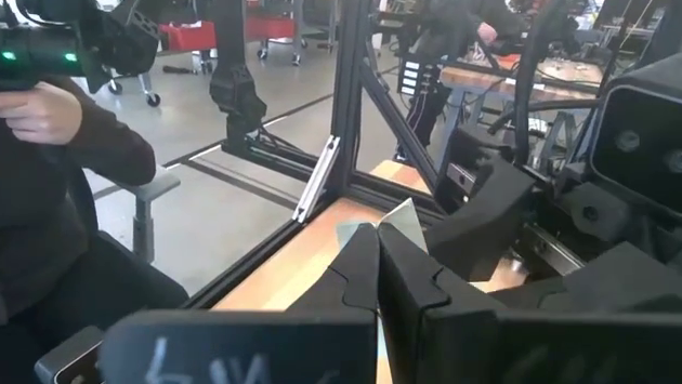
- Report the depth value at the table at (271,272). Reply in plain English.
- 18.4in, roughly.
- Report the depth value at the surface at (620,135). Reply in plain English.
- 6.0in, roughly.
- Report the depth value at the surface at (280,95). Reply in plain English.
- 160.3in, roughly.
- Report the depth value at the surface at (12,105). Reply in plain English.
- 13.9in, roughly.
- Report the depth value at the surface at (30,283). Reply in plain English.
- 23.0in, roughly.
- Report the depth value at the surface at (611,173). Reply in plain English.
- 6.3in, roughly.
